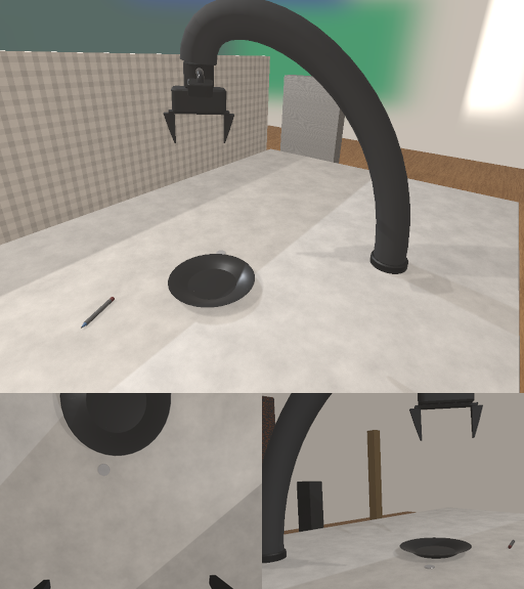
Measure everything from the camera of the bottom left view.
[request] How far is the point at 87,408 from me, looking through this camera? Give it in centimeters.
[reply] It's about 36.8 cm away.
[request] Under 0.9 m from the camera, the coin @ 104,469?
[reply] Yep.
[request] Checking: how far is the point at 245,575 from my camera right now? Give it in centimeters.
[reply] Somewhere near 48.7 cm.
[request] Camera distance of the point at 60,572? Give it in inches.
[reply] Estimated at 18.2 in.
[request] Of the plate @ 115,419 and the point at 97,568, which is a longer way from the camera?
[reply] the point at 97,568
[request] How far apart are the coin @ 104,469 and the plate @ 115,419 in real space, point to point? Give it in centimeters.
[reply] It's about 9.6 cm.
